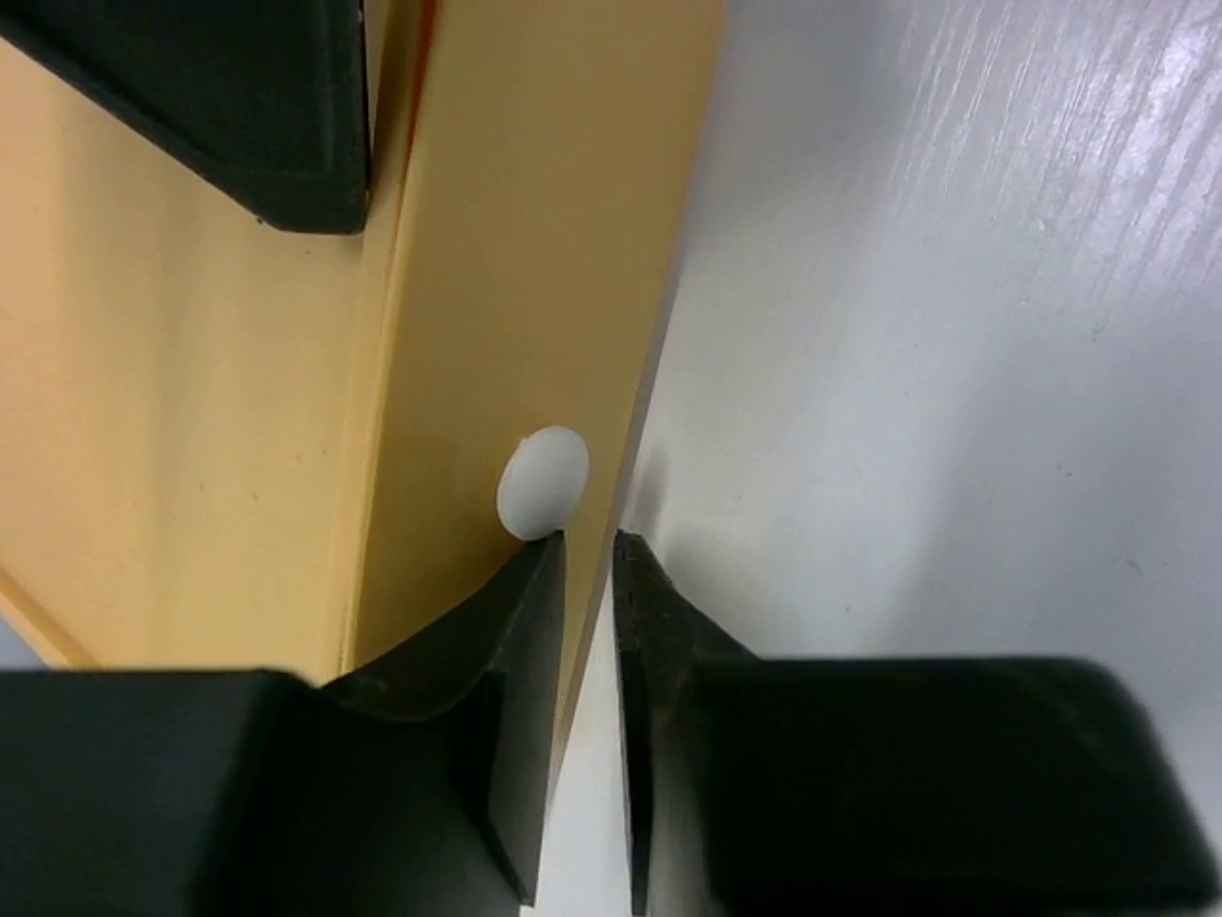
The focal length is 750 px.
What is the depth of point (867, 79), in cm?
13.2
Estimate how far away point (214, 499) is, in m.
0.14
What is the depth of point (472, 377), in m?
0.12
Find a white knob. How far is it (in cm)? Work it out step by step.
Position in the image: (543, 478)
Opposite edges: (520, 540), (565, 428)
Size in pixels = sqrt((565 - 520)^2 + (540 - 428)^2) = 121 px
Actual size ≈ 2.2 cm
Distance from the camera = focal length * actual size / size in pixels = 750 * 2.2 / 121 = 13.6 cm
